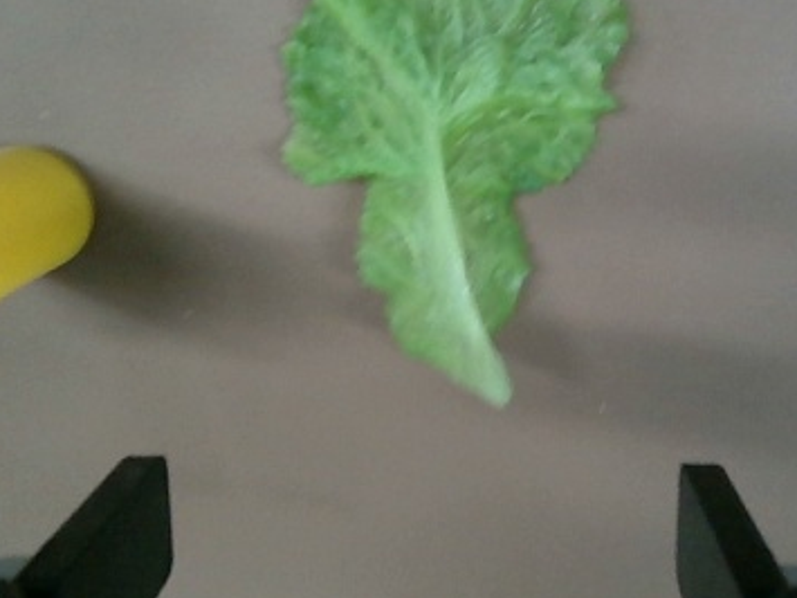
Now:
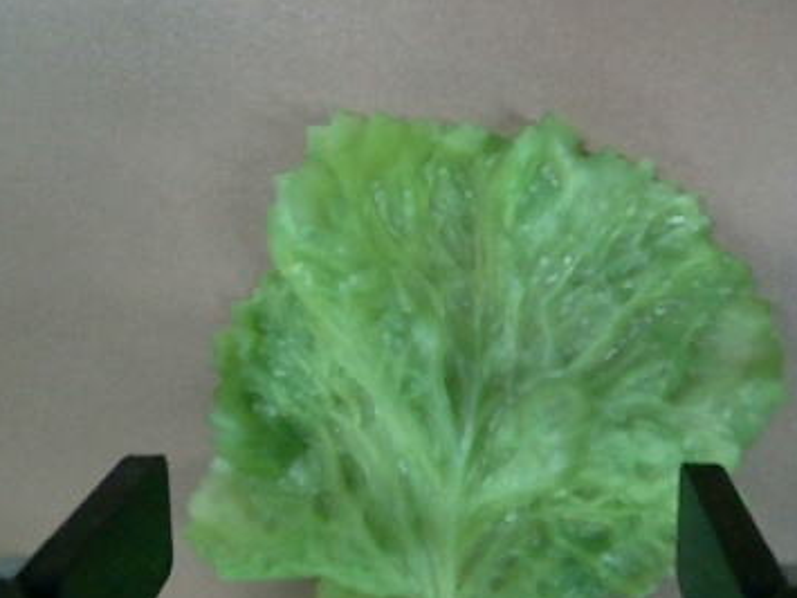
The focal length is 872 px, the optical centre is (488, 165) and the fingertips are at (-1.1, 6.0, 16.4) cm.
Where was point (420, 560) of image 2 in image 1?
[421, 156]
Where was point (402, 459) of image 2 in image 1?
[403, 99]
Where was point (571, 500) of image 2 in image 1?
[509, 118]
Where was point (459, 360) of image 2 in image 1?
[428, 37]
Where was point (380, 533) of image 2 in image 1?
[396, 145]
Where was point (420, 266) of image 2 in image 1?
out of view
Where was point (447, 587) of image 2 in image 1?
[439, 170]
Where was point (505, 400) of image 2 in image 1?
[458, 57]
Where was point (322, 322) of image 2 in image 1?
[343, 23]
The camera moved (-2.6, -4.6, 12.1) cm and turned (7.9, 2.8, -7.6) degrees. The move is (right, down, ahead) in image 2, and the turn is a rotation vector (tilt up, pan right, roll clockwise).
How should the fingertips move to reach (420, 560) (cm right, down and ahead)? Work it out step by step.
In image 1: (421, 156)
Lens distortion: small
Without the rotation = (421, 156) rotated by (-7.9, -2.8, 7.6) degrees = (371, 265)
Shift in y = 265 - 560 = -295 px
Pixels from centre = 265 - 165 = 100 px
Depth = (focal length * move down - pixels from centre * move ahead) / shift = (872 * (-4.6) - 100 * 12.1) / (-295) = (-4011.2 - 1210) / (-295) = -5221.2 / (-295) = 17.7 cm
Right of the camera = (x - centre x) * depth / focal length = (420 - 488) * 17.7 / 872 = -1.4 cm
Down from the camera = (y - centre y) * depth / focal length = (560 - 165) * 17.7 / 872 = 8.0 cm
From the fingertips = (right, down, depth) - fingertips = (-1.4, 8.0, 17.7) - (-1.1, 6.0, 16.4) = (-0.3, 2.0, 1.3) cm
Would the fingertips close on that exact spot? no
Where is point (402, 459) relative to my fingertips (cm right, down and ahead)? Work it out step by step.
In image 1: (403, 99)
Lens distortion: small
Without the rotation = (403, 99) rotated by (-7.9, -2.8, 7.6) degrees = (362, 206)
Shift in y = 206 - 459 = -253 px
Pixels from centre = 206 - 165 = 41 px
Depth = (focal length * move down - pixels from centre * move ahead) / shift = (872 * (-4.6) - 41 * 12.1) / (-253) = (-4011.2 - 496.1) / (-253) = -4507.3 / (-253) = 17.8 cm
Right of the camera = (x - centre x) * depth / focal length = (402 - 488) * 17.8 / 872 = -1.8 cm
Down from the camera = (y - centre y) * depth / focal length = (459 - 165) * 17.8 / 872 = 6.0 cm
From the fingertips = (right, down, depth) - fingertips = (-1.8, 6.0, 17.8) - (-1.1, 6.0, 16.4) = (-0.7, 0.0, 1.4) cm
Would the fingertips close on that exact spot? maybe
